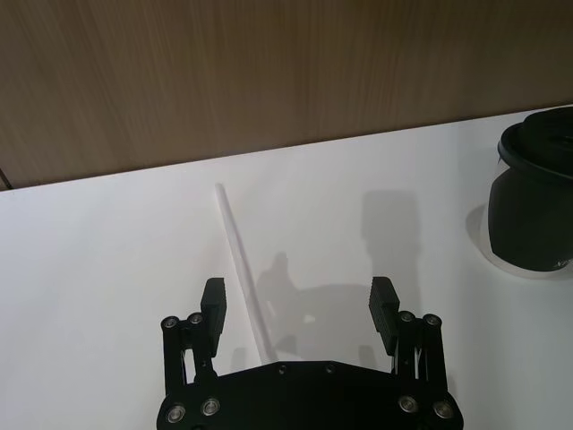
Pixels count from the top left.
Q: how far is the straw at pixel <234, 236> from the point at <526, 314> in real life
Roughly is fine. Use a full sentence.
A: The straw at pixel <234, 236> lies at a distance from the point at <526, 314> of about 9 in.
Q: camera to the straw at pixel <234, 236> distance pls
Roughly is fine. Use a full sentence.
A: The z-distance from the camera to the straw at pixel <234, 236> is 12 in.
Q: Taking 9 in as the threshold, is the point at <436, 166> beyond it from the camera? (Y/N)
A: Y.
